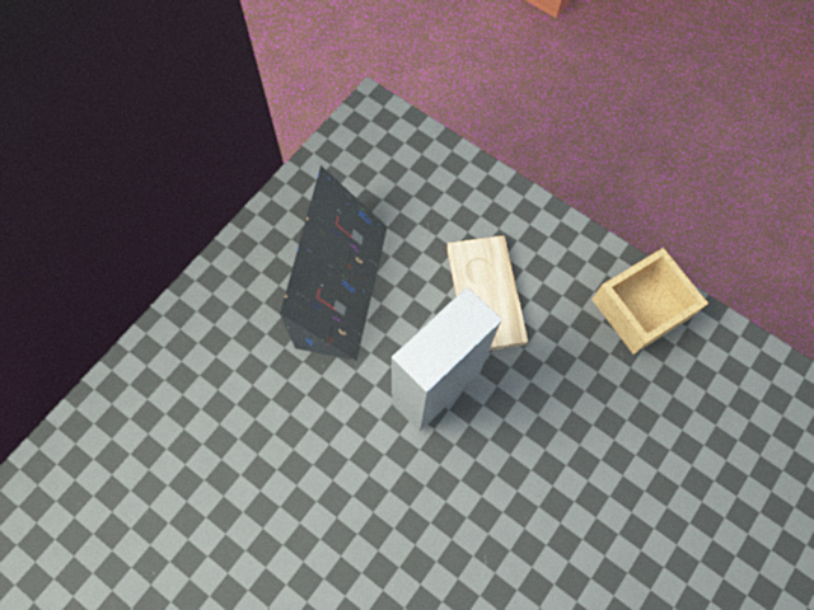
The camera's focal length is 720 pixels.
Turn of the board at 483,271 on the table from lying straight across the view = 81°
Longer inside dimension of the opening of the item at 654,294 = 7 cm
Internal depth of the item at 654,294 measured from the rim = 3 cm
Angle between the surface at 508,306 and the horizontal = 0°
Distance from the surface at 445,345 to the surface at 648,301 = 30 cm
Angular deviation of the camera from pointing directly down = 21°
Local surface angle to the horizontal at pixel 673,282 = 89°
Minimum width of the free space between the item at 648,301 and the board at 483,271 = 8 cm
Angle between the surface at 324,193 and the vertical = 31°
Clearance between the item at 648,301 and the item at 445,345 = 15 cm
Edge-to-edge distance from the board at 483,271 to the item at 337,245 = 7 cm
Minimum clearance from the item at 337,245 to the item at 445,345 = 6 cm
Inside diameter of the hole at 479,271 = 3 cm
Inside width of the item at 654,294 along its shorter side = 6 cm
